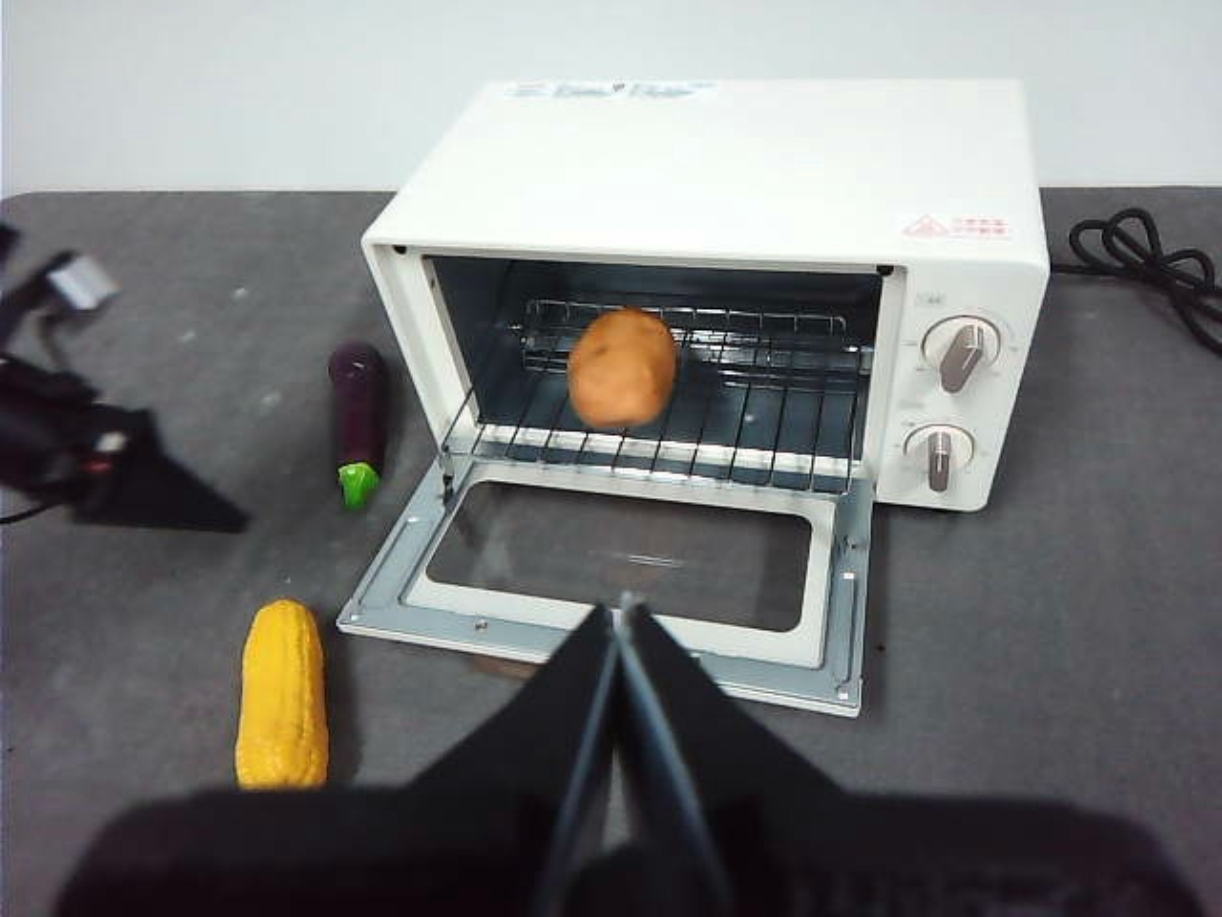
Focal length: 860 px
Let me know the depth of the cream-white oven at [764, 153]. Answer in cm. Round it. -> 50
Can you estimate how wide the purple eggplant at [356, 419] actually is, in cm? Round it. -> 4
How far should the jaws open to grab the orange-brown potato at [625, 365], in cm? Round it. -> 7
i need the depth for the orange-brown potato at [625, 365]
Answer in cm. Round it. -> 49
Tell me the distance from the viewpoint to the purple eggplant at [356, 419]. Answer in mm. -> 639
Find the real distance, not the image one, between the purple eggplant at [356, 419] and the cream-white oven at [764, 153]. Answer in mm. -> 346
